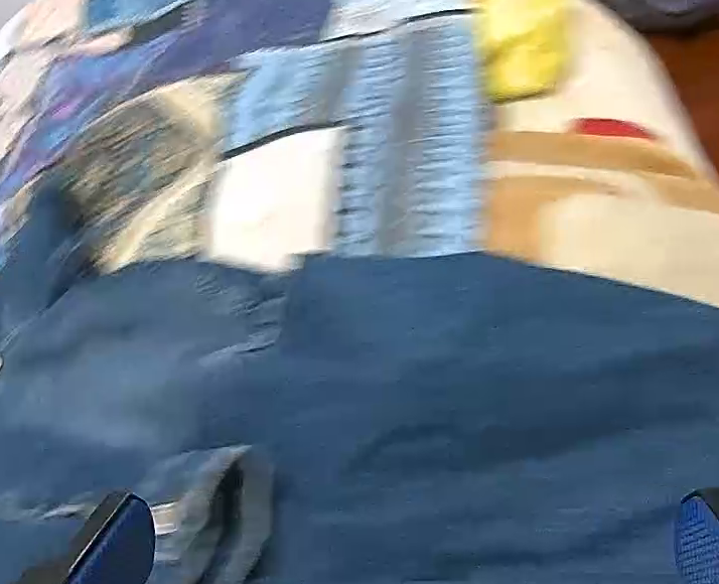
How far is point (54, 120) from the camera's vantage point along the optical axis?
0.657 m

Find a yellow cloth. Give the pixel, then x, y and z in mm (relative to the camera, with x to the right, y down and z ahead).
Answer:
(519, 27), at (121, -208, 442)

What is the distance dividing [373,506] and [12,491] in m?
0.231

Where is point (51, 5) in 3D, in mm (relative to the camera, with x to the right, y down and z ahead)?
(-450, -411, 744)

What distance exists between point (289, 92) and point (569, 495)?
335 mm

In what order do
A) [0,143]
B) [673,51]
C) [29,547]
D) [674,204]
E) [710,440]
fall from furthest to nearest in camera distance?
1. [673,51]
2. [0,143]
3. [674,204]
4. [29,547]
5. [710,440]

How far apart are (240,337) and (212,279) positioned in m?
0.052

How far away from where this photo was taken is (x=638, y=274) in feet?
0.854

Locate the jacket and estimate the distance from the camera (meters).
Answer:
(509,420), 0.218 meters

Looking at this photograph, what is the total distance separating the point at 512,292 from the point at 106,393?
228 mm

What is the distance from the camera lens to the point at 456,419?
0.220 metres

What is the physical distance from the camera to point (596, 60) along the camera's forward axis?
0.472 meters

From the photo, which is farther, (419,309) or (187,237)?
(187,237)

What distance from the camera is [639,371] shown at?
0.726ft

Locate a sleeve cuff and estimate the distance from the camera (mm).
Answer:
[217, 571], 199 mm

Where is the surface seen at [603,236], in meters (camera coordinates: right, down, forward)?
(0.114, -0.027, 0.275)

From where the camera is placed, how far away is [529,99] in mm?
441

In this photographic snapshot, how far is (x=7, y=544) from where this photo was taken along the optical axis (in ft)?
0.901

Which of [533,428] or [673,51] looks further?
[673,51]

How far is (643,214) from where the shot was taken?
0.942 feet
